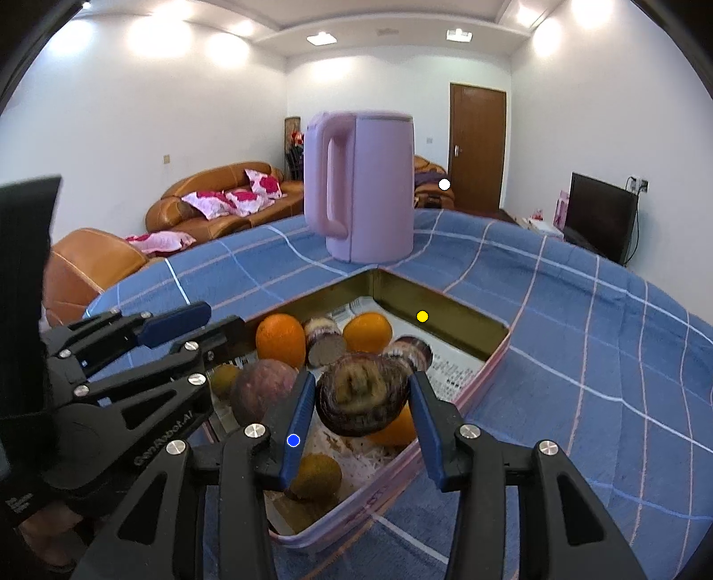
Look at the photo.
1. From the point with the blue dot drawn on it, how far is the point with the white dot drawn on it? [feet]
11.9
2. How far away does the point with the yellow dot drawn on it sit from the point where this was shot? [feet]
0.8
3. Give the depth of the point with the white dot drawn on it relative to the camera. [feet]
10.3
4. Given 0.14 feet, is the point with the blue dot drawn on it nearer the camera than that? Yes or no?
No
